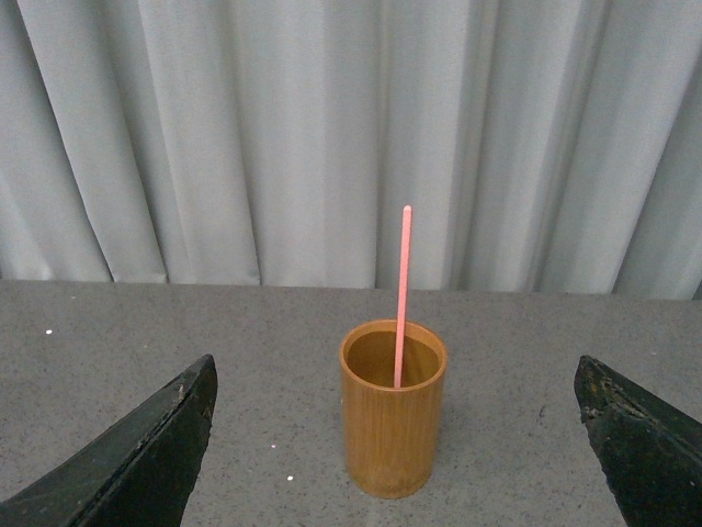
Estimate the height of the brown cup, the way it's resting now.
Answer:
About 127 mm.
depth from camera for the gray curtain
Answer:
About 541 mm.
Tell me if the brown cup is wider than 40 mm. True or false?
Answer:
True.
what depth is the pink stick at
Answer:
About 359 mm.
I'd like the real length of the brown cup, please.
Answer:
About 148 mm.
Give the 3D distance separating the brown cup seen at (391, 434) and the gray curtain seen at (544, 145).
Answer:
About 410 mm.
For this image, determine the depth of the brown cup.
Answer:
About 324 mm.
